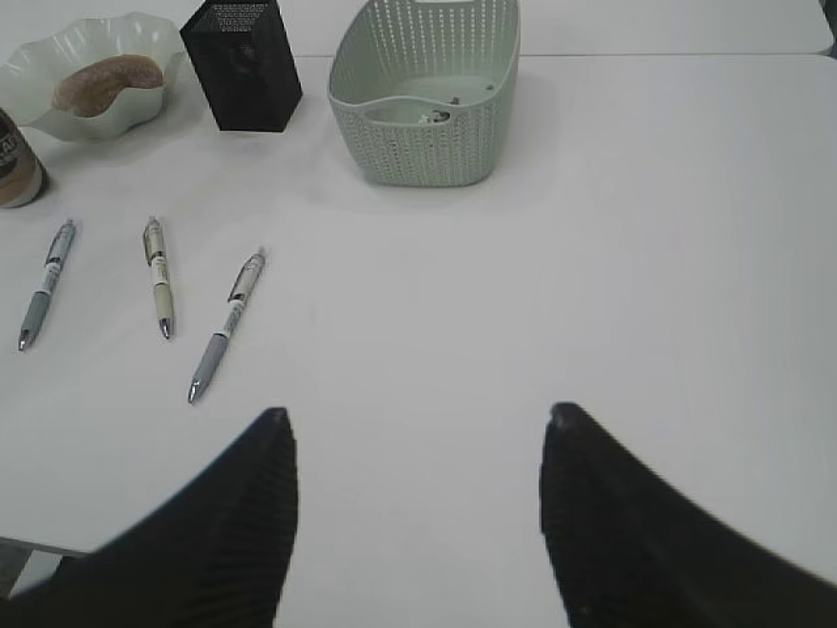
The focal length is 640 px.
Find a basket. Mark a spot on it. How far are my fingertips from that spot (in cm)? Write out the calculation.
Where the fingertips would meet: pixel (414, 424), depth ≈ 12.1 cm
Basket: pixel (423, 77), depth ≈ 69.1 cm
Ahead = object depth - fingertip depth = 69.1 - 12.1 = 57.0 cm
Right of the fingertips ≈ 0.3 cm
Down from the fingertips ≈ -25.3 cm
Straight-line distance = √(ahead² + right² + down²) = √(57.0² + 0.3² + (-25.3)²) = 62.4 cm
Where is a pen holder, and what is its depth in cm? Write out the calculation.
Position in the image: (237, 39)
Edges: (198, 78), (290, 52)
Span in the image = √((290 - 198)² + (78 - 52)²) = 96 px
True span ≈ 9.4 cm
Depth = focal length × true span / span in the image = 640 × 9.4 / 96 = 62.7 cm
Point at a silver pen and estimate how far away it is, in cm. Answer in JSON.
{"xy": [245, 281], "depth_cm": 51.2}
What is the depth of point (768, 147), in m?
0.556
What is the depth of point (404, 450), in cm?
40.9
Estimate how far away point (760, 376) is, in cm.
41.4
